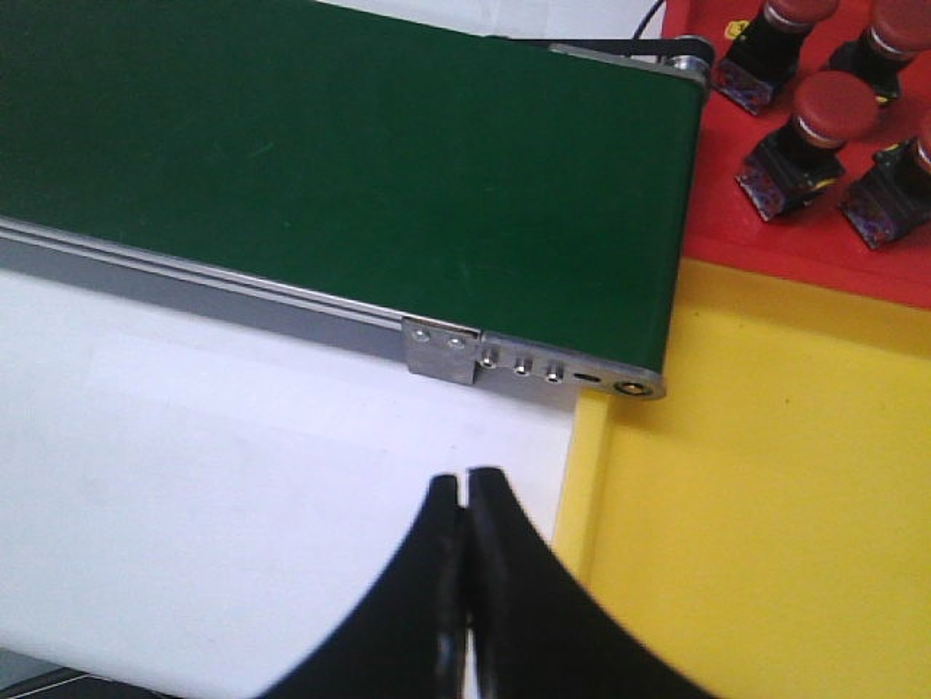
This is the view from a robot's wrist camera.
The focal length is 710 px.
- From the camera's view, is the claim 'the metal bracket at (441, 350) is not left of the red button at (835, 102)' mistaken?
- yes
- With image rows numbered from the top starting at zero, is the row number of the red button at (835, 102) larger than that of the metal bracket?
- no
